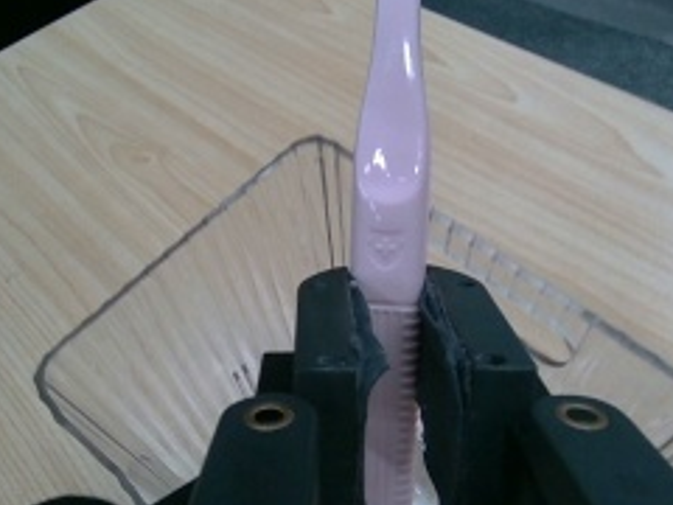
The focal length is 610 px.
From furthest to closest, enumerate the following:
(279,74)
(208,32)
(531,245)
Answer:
(208,32), (279,74), (531,245)

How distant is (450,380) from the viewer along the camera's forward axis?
0.079m

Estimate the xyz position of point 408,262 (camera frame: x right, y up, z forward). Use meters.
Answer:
(0.011, -0.002, 0.091)

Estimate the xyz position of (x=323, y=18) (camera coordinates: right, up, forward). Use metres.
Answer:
(-0.008, 0.151, 0.401)

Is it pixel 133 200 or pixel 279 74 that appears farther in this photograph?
pixel 279 74

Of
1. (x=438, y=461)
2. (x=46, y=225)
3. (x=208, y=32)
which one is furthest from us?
(x=208, y=32)

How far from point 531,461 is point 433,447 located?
0.019 metres

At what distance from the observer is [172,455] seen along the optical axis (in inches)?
6.94

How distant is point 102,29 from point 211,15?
75 mm

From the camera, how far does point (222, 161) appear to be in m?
0.325

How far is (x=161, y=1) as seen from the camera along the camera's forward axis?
16.96 inches

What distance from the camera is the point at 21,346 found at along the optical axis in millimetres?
263

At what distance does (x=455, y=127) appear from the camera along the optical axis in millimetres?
327

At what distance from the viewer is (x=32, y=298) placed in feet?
0.916

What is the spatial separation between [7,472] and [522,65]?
0.327 metres

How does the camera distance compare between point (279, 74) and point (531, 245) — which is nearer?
point (531, 245)

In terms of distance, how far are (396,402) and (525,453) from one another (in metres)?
0.027

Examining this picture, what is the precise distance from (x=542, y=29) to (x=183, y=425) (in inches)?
56.46

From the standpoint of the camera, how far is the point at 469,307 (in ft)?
0.291

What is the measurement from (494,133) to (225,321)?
0.208 meters

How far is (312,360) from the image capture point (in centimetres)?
7.5

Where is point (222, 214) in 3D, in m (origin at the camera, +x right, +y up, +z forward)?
(-0.028, 0.009, 0.149)

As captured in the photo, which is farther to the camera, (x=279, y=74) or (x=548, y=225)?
(x=279, y=74)
